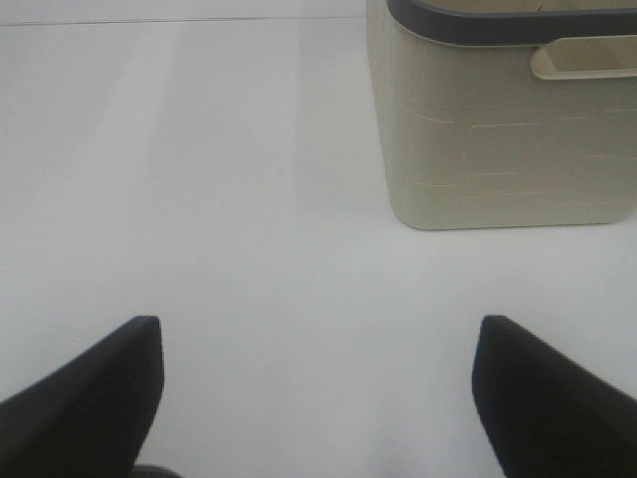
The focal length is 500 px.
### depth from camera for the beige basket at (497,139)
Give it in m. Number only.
0.369

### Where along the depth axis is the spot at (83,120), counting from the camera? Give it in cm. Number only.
58.2

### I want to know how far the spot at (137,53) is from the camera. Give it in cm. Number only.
67.1

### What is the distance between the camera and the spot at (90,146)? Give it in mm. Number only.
553

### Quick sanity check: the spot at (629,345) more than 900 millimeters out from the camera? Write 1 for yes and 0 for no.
0

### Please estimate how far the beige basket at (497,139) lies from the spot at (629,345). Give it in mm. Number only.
199

